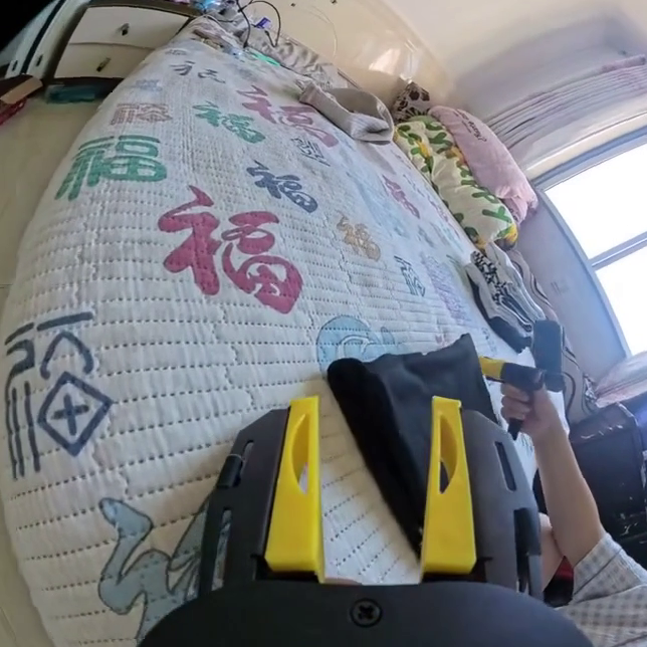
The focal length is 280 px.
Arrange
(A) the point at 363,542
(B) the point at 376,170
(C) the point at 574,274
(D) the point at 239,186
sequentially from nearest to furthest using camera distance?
(A) the point at 363,542
(D) the point at 239,186
(B) the point at 376,170
(C) the point at 574,274

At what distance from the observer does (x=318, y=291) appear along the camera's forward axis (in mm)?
252

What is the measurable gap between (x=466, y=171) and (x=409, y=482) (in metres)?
1.704

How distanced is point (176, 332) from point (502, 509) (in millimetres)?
165

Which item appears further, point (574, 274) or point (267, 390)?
point (574, 274)

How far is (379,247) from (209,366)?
11.41 inches

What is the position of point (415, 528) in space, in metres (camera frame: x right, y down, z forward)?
(0.062, 0.144, 0.156)

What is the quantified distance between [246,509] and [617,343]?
6.749ft

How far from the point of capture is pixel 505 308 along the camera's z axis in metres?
0.636

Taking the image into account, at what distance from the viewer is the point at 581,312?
128.5cm

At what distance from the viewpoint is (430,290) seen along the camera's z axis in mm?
430

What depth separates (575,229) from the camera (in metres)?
1.499

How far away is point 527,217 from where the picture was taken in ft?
4.964

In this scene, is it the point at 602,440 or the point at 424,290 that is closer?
the point at 424,290

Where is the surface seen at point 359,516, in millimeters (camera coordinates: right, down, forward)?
(19, 117, 144)

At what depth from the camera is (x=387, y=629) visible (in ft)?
0.096

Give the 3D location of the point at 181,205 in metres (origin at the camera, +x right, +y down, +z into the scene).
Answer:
(-0.110, -0.094, 0.202)

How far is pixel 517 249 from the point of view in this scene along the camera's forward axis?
5.079 ft

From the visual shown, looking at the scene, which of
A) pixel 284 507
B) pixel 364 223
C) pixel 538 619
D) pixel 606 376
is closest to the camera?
pixel 538 619

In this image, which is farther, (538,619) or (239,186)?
(239,186)

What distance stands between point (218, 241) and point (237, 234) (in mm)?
22

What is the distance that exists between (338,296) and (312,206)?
0.128m

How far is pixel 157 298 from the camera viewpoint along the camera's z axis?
0.494 feet
